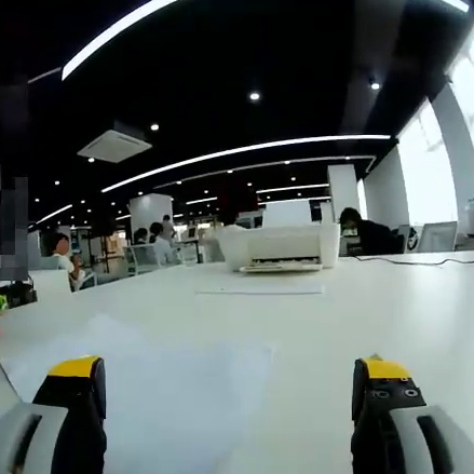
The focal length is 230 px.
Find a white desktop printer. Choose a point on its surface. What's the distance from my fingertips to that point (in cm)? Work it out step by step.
Where the fingertips would meet: at (247, 352), depth ≈ 12.8 cm
White desktop printer: at (303, 247), depth ≈ 74.8 cm
Ahead = object depth - fingertip depth = 74.8 - 12.8 = 62.0 cm
Right of the fingertips ≈ 24.6 cm
Down from the fingertips ≈ -9.5 cm
Distance = √(ahead² + right² + down²) = √(62.0² + 24.6² + (-9.5)²) = 67.4 cm
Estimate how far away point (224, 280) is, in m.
0.683
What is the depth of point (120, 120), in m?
2.507
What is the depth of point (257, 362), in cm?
21.0
